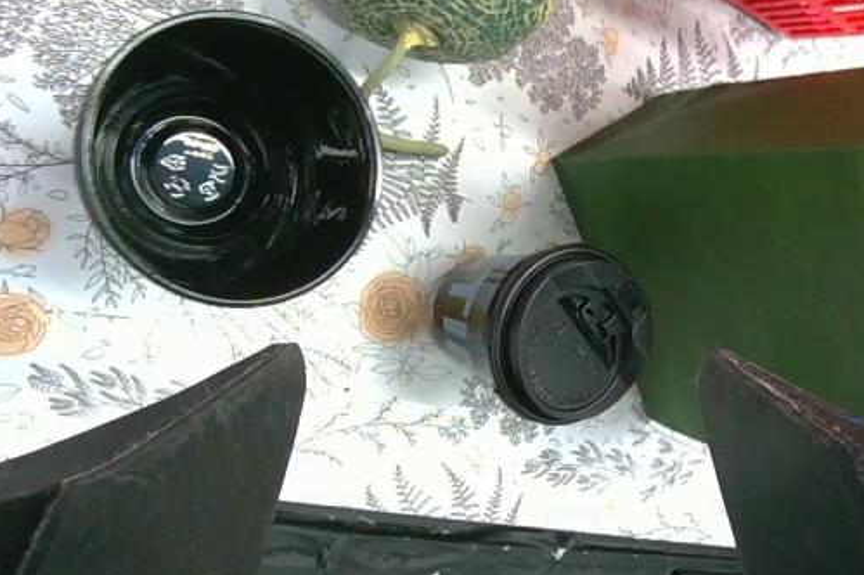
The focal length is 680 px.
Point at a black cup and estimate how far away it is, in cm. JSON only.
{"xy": [553, 324], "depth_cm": 31.2}
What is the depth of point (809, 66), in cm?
56.4
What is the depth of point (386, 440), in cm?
38.6
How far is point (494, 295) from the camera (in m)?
0.31
